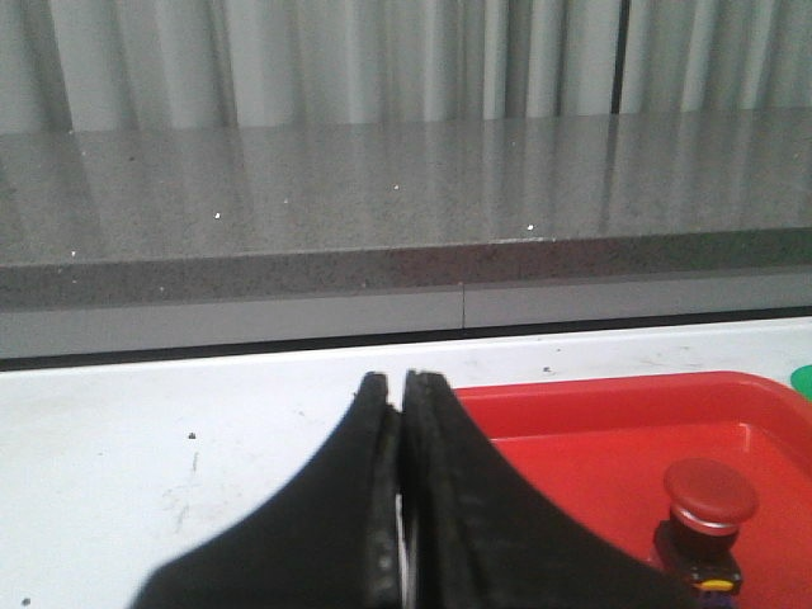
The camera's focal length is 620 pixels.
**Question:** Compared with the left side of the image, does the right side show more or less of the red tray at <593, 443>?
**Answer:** More.

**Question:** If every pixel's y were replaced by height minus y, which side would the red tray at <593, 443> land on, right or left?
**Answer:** Right.

